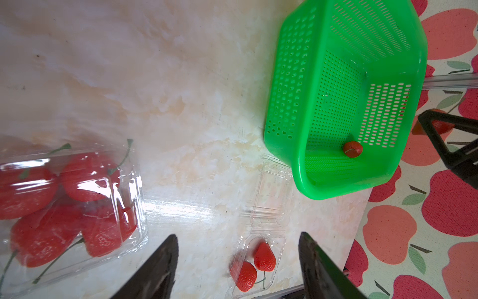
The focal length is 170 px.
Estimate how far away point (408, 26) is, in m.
0.262
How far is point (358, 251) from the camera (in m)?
0.647
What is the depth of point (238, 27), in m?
0.211
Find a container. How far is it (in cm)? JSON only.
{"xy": [73, 220], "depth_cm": 12.9}
